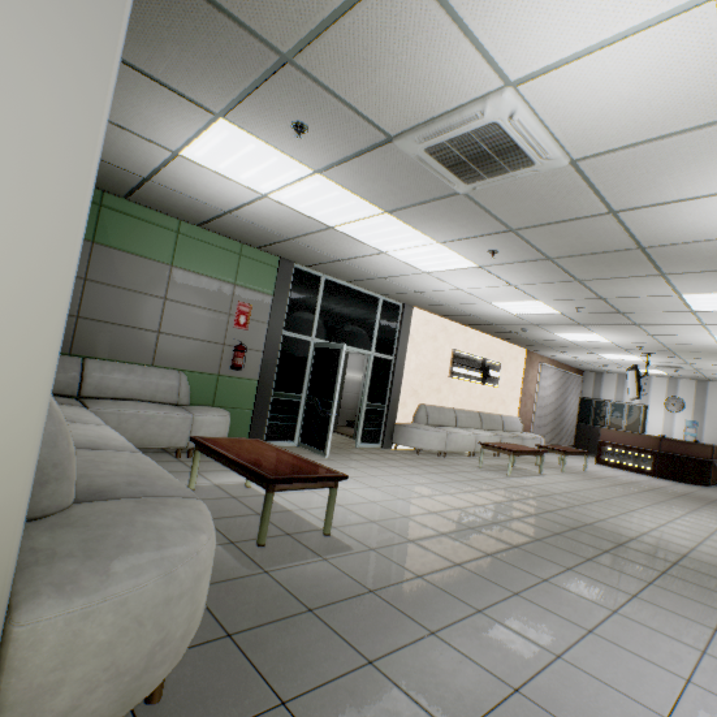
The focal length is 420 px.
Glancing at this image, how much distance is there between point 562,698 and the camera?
200cm

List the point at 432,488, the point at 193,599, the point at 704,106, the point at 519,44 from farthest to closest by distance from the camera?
1. the point at 432,488
2. the point at 704,106
3. the point at 519,44
4. the point at 193,599

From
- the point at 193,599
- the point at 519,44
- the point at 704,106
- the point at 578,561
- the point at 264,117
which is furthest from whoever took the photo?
the point at 578,561

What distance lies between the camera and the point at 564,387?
608 inches

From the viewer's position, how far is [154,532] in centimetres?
161

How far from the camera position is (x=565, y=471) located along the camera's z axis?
1026 centimetres

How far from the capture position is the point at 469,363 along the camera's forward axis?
444 inches

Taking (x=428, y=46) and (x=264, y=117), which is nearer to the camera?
(x=428, y=46)

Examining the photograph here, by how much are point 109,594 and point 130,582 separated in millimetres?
70

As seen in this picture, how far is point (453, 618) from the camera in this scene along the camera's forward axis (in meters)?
2.56

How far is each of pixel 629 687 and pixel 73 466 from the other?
291 cm

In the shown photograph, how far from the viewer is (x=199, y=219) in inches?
234

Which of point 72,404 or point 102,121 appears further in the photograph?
point 72,404

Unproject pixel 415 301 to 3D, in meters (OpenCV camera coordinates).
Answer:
(1.24, -1.24, 9.02)

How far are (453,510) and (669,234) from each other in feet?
12.3

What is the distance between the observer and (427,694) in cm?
188

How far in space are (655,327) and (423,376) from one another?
474cm

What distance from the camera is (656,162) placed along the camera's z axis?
307 centimetres

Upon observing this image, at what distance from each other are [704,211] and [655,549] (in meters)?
3.65

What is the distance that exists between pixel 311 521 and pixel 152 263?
14.1ft

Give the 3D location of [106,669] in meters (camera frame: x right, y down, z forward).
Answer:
(-0.76, 0.93, 1.25)

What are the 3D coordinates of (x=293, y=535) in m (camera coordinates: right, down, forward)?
(-0.54, 1.47, 3.47)

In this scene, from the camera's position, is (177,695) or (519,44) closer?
(177,695)
